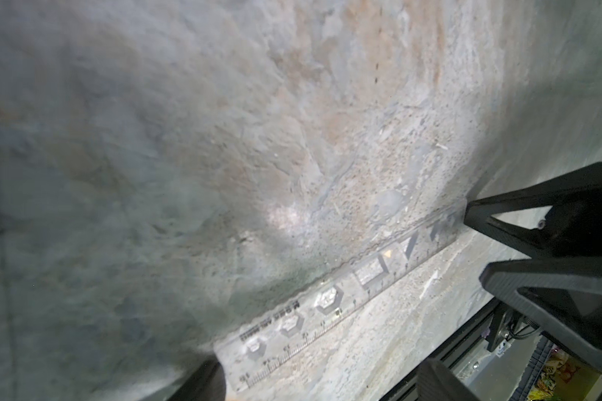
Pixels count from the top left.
Prompt: How long is a straight line from the fingertips to the ruler?
Response: 1.2 inches

